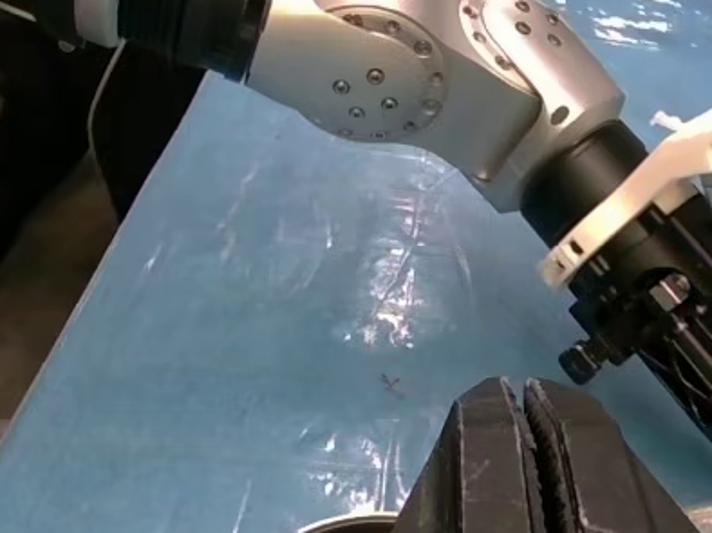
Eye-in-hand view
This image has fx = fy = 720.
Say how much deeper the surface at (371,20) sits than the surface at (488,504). Approximately 0.143 m
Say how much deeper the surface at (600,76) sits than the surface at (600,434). Approximately 0.160 m
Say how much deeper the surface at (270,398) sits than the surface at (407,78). Approximately 0.051 m
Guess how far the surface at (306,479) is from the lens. Approximately 0.245 m
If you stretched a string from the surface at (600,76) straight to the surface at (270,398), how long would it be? Approximately 0.163 m
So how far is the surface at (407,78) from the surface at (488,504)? Approximately 0.172 m
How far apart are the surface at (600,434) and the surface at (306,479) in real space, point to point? Approximately 0.183 m
